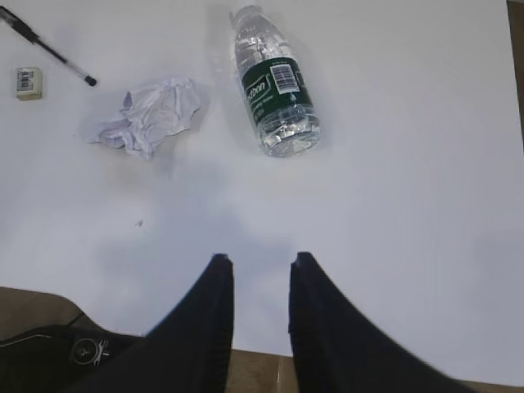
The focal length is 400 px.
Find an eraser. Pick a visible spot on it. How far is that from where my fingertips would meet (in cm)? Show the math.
Where the fingertips would meet: at (260, 265), depth ≈ 12.1 cm
Eraser: at (29, 82), depth ≈ 41.2 cm
Forward = object depth − fingertip depth = 41.2 − 12.1 = 29.1 cm
Right of the fingertips ≈ -23.8 cm
Down from the fingertips ≈ -12.6 cm
Distance = √(forward² + right² + down²) = √(29.1² + (-23.8)² + (-12.6)²) = 39.6 cm
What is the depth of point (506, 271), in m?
0.400
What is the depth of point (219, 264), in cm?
10.8
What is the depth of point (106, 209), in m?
0.389
